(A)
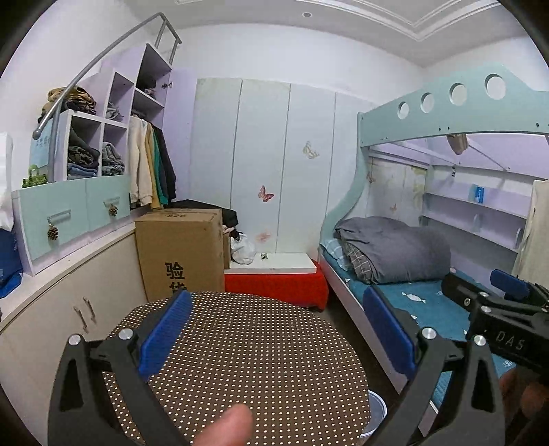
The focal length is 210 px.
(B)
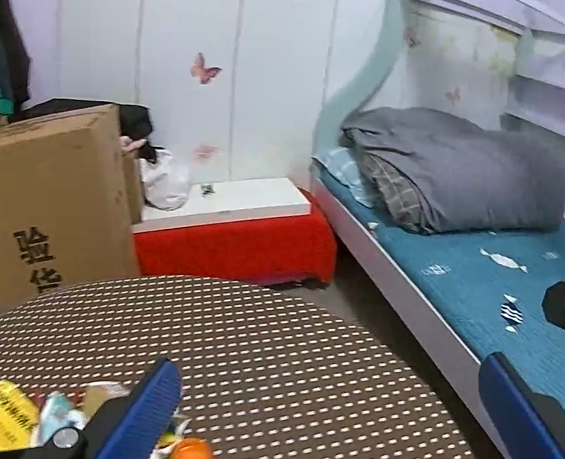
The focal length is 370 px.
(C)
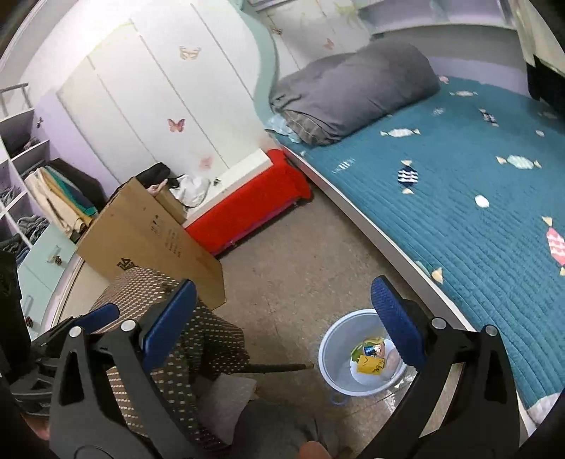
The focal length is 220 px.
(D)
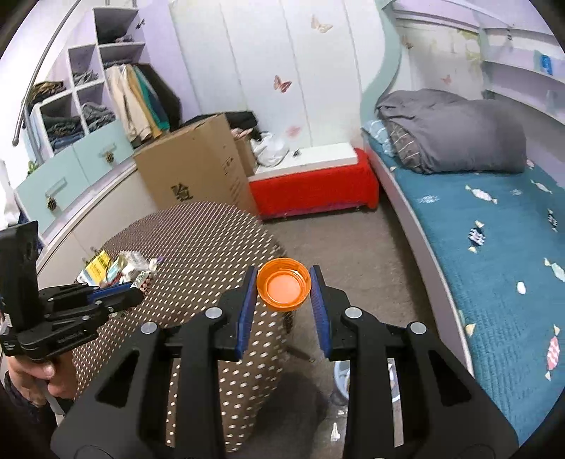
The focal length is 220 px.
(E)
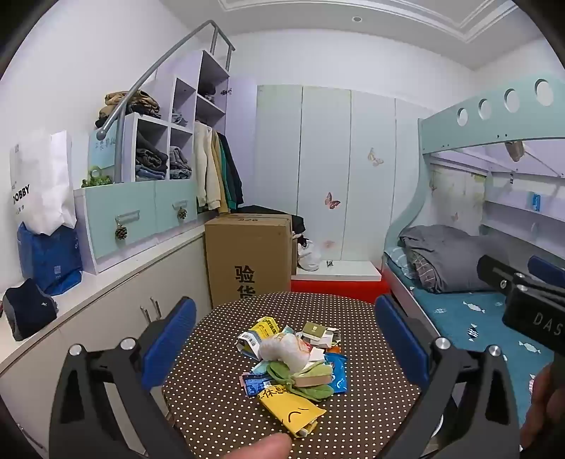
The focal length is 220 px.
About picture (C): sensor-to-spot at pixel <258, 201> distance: 1.31 meters
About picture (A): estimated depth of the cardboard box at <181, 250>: 0.99 meters
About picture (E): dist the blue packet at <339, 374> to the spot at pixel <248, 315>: 0.28 meters
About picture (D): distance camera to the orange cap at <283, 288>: 0.11 meters
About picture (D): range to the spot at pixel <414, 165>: 0.83 meters
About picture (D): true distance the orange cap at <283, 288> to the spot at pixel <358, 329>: 0.05 meters
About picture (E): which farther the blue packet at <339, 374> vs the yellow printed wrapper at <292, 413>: the blue packet
